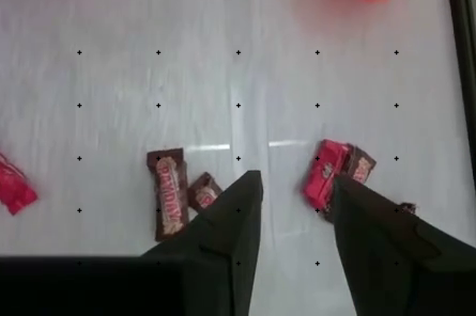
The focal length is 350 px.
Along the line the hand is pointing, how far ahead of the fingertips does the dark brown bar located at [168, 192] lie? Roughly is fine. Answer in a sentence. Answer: Depth-wise, along the approach, the dark brown bar located at [168, 192] lies in front of the fingers by 20 cm.
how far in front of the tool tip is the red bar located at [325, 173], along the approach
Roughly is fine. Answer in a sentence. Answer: Along where the gripper points, the separation between its tips and the red bar located at [325, 173] is 26 cm.
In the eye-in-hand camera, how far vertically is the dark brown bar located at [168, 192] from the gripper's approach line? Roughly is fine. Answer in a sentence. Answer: Relative to where the jaws point in the wrist view, the dark brown bar located at [168, 192] is 13 cm down.
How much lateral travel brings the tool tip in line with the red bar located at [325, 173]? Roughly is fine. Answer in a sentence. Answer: Taken left-right from the claw, the red bar located at [325, 173] is located 6 cm to the right.
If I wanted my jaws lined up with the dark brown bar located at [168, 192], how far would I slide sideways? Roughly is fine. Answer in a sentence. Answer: The lateral move that lines the hand up with the dark brown bar located at [168, 192] is 11 cm to the left.
